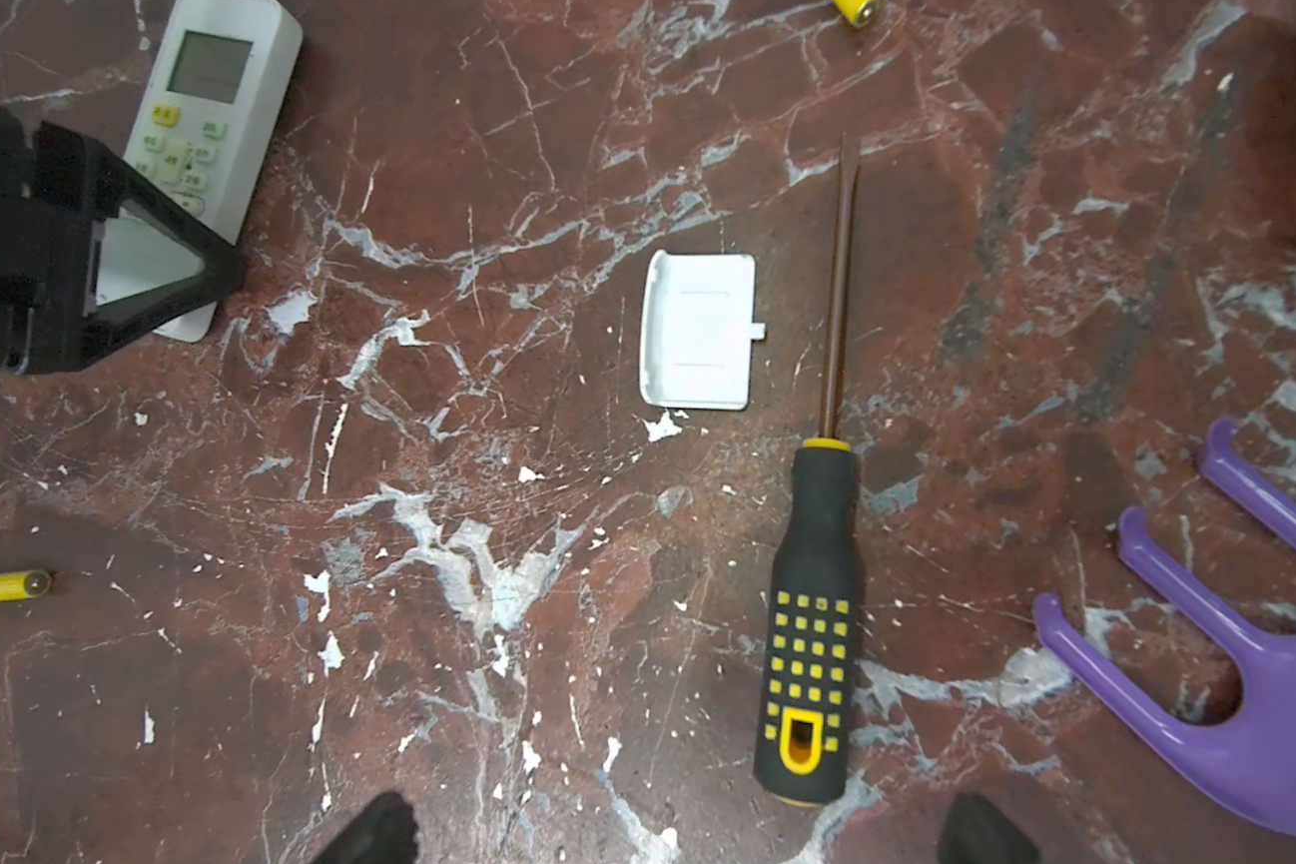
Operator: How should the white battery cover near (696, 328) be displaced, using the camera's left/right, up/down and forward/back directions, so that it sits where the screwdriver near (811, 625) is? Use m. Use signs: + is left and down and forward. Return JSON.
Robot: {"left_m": -0.030, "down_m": 0.082, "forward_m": -0.040}
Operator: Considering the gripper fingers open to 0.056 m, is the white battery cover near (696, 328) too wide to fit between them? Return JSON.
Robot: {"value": false}
